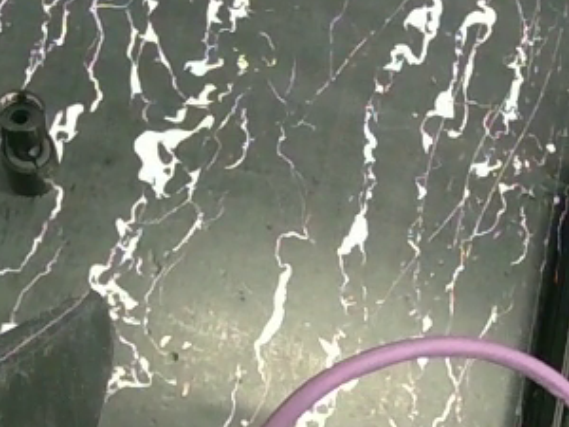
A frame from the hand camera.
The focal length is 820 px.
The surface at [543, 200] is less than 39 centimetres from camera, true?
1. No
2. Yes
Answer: 1
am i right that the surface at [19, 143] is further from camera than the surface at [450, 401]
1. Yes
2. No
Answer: 2
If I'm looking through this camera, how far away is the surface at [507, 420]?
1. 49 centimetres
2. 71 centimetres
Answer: 1
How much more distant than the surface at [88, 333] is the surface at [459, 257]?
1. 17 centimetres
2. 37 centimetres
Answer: 2
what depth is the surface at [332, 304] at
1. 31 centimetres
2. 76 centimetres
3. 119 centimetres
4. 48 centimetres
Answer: 4
